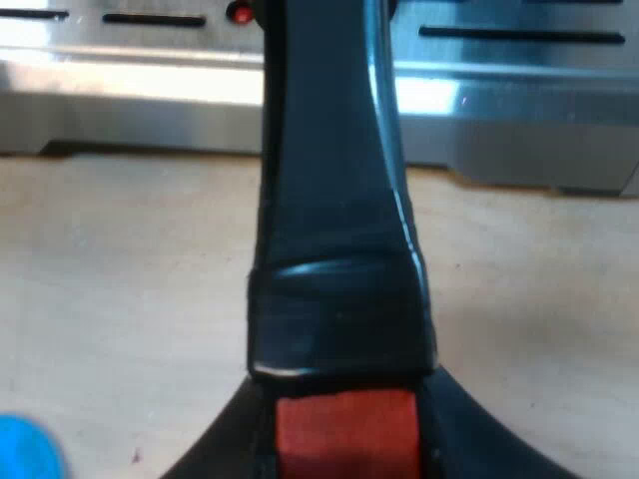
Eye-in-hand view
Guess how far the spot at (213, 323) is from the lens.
I'd say 24.0 cm.
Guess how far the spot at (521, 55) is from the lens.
I'd say 20.0 cm.
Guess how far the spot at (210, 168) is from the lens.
I'd say 25.8 cm.
